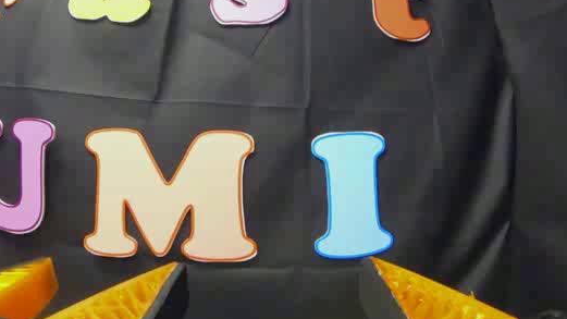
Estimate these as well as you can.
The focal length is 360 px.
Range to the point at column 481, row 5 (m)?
0.931 meters
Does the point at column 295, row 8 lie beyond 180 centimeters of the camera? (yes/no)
No
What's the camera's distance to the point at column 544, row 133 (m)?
0.732 meters
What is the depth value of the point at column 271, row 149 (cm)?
70.6 centimeters
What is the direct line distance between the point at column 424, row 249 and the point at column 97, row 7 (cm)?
102.7 centimeters
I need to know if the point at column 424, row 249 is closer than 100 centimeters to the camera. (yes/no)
Yes
